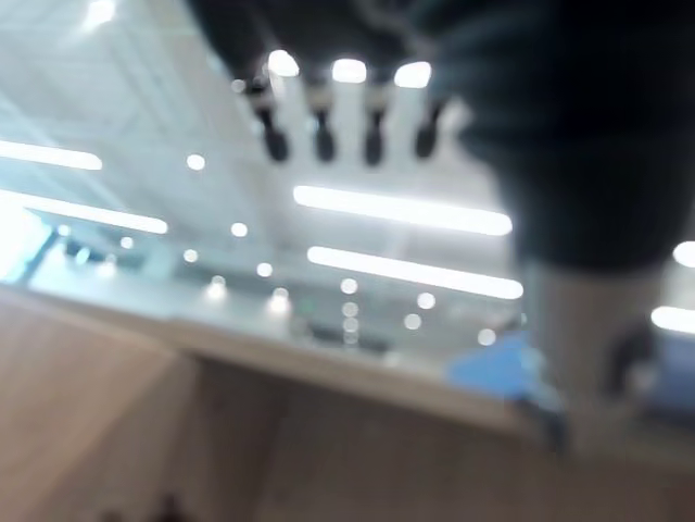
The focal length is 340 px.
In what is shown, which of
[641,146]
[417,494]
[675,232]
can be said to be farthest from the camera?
[417,494]

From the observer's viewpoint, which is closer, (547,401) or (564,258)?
(564,258)

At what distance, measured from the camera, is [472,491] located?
0.379 meters

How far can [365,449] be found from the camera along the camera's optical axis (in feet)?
1.403

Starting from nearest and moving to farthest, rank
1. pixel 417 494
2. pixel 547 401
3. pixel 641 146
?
pixel 641 146 < pixel 547 401 < pixel 417 494

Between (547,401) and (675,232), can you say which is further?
(547,401)

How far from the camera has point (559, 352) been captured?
0.125 metres

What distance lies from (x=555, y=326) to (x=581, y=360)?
0.064 feet

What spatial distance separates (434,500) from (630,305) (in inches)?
14.65

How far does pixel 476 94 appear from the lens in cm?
6.4

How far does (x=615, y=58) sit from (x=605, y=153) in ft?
0.050

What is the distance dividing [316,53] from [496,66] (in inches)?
2.50

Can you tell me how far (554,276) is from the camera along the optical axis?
104mm

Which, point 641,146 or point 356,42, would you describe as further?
point 356,42

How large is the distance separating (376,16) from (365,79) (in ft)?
0.074

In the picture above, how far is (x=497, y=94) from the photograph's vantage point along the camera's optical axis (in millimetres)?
62

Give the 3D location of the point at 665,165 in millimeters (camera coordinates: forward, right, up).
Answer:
(75, 68, 25)

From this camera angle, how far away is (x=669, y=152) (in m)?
0.071

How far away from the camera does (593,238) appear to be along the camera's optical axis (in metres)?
0.090

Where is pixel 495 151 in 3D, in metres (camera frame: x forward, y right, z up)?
(0.070, 0.029, 0.026)

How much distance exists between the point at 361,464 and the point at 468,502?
0.418 ft

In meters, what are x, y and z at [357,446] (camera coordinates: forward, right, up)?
(0.431, 0.003, -0.210)

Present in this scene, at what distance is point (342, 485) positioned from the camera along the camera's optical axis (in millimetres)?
419
